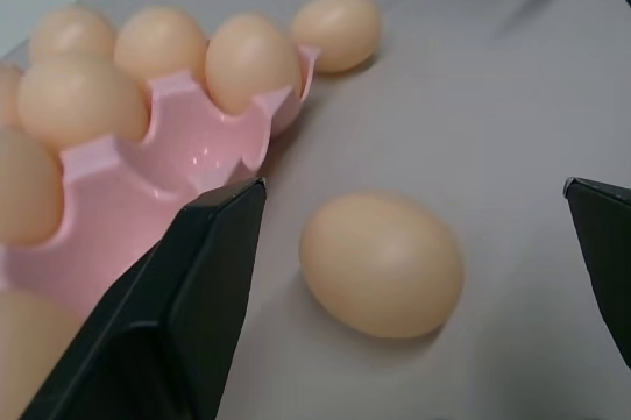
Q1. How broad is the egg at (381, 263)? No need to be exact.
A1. About 0.04 m.

